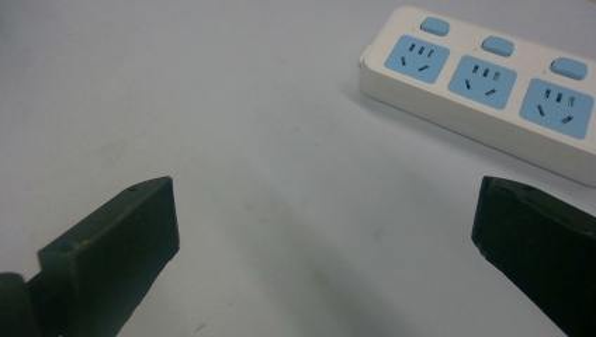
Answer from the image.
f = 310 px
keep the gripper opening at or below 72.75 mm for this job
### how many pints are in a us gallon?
there are 8 us pints in a us gallon.

### ok so the power strip @ (485, 80) and the point at (517, 296), which one is further away from the camera in this shot
The power strip @ (485, 80).

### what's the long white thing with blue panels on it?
a power strip

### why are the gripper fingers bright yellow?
they aren't yellow, they're a very dark, almost black colour.

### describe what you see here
a pale, slightly marked surface with a multi-socket power strip at the upper right and two dark gripper fingers coming in from the sides.

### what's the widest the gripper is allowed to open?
72.75 mm

